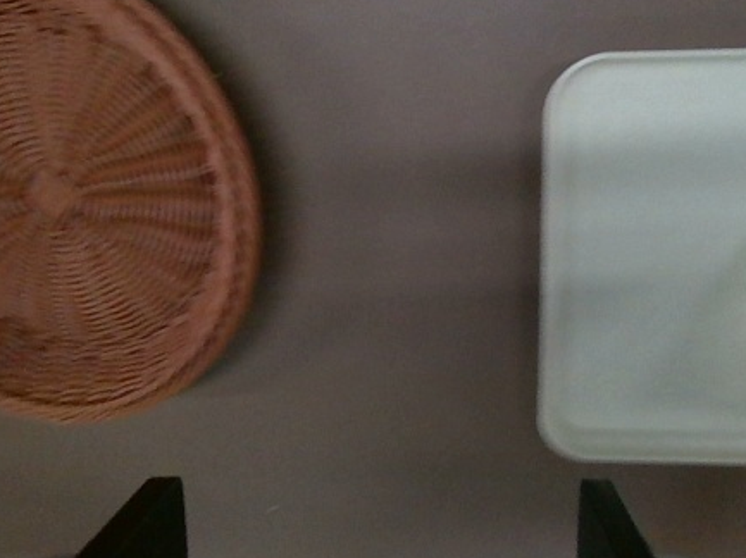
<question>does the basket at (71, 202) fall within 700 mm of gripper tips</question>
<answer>Yep.</answer>
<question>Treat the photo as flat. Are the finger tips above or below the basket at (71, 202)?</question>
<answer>Below.</answer>
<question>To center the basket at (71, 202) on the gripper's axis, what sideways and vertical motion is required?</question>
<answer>Left: 224 mm / up: 52 mm.</answer>
